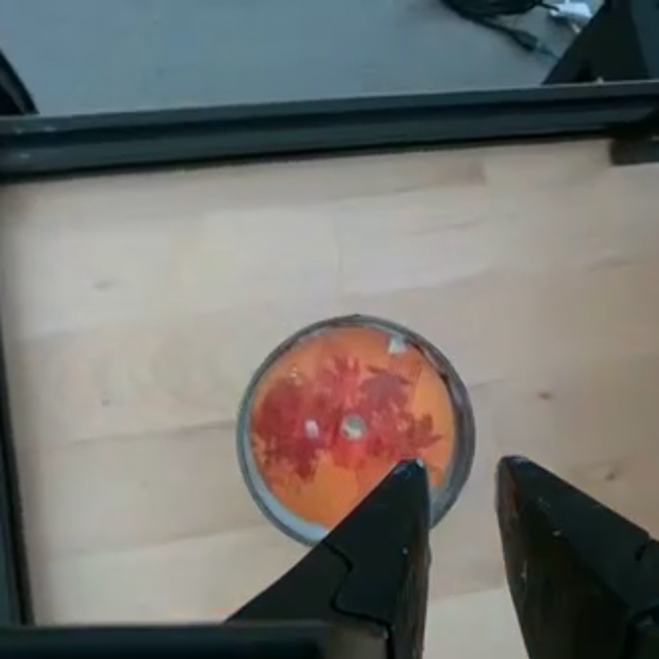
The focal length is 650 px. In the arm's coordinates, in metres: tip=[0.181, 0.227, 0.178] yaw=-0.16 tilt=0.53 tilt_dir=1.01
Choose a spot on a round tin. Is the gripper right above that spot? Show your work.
Round tin: at (355, 403)
Spot straight below the gripper: (354, 466)
Offset right in the image ≈ 0.000 m
Offset up in the image ≈ 0.021 m
Image right, in the arm's axes = (cos(yaw), sin(yaw)) = (cos(-0.16), sin(-0.16)) = (0.987, -0.159)
Image up, in the arm's axes = (-sin(yaw), cos(yaw)) = (0.159, 0.987)
Move = offset right × image right + offset up × image up = 0.000 × (0.987, -0.159) + 0.021 × (0.159, 0.987) = (0.003, 0.021) m
New position = tip + move = (0.181, 0.227) + (0.003, 0.021) = (0.184, 0.248) m
Length of the move = √(0.003² + 0.021²) = 0.021 m
Lined up (within 0.02 m)? 0.021 ≥ 0.02, so no
